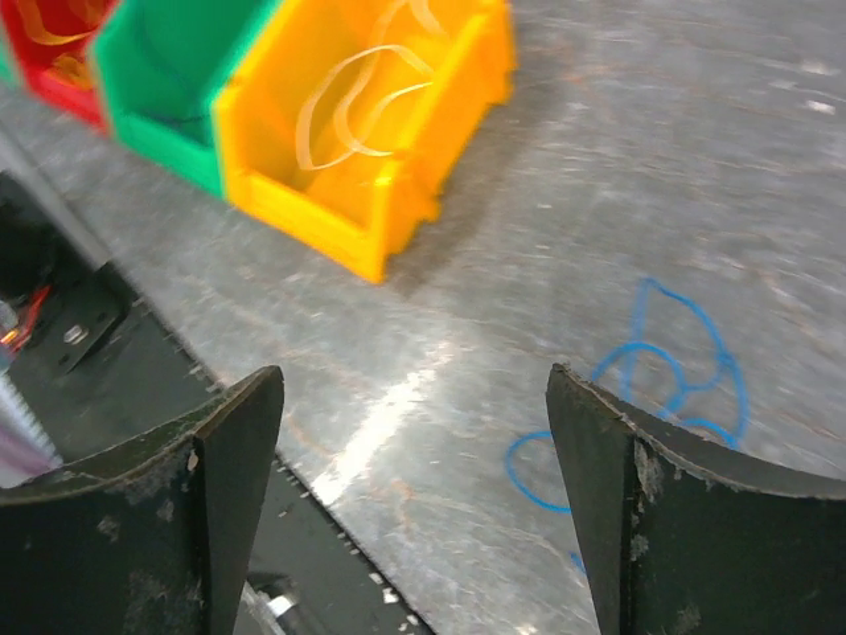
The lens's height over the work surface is 0.291 m.
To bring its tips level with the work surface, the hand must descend 0.147 m.
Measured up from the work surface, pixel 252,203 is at 0.036 m.
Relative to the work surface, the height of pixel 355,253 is 0.038 m.
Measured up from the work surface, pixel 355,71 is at 0.016 m.
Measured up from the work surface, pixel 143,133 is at 0.040 m.
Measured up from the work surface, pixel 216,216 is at 0.000 m.
